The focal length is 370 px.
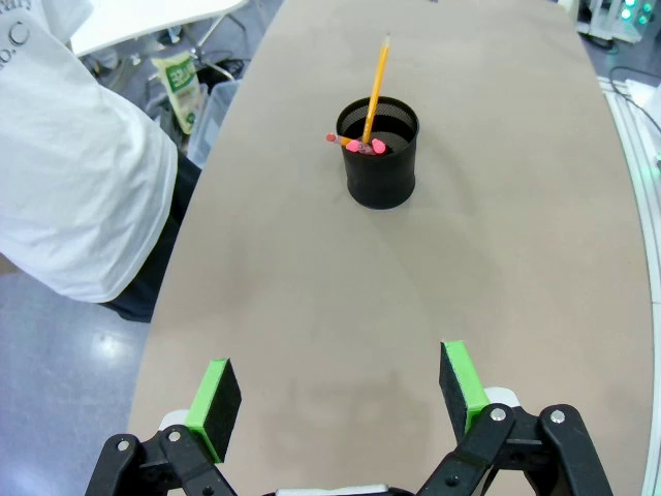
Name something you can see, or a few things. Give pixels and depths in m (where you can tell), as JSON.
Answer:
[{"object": "white T-shirt", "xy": [62, 176], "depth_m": 0.412}, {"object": "black wire-mesh pen holder", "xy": [382, 171]}, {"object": "yellow-orange pencil", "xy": [377, 84]}]

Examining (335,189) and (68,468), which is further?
(68,468)

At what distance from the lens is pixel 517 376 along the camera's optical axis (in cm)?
33.5

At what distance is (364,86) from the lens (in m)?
0.513

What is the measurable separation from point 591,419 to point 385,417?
0.732ft

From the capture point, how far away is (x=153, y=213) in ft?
1.846

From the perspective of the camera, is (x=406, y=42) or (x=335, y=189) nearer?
(x=335, y=189)

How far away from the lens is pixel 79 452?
1.279 meters

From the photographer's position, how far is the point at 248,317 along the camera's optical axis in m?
0.404

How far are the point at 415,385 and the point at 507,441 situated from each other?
0.272 m

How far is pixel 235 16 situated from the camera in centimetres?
220.0

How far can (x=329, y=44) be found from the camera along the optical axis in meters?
0.566

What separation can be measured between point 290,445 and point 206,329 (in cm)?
16.1

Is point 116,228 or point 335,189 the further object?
point 116,228

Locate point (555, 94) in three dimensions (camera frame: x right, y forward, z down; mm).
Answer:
(338, 464, -249)

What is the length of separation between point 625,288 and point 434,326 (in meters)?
0.243

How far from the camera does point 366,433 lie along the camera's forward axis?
339mm

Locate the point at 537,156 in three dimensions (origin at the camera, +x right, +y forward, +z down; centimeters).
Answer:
(26.6, 42.7, -13.2)
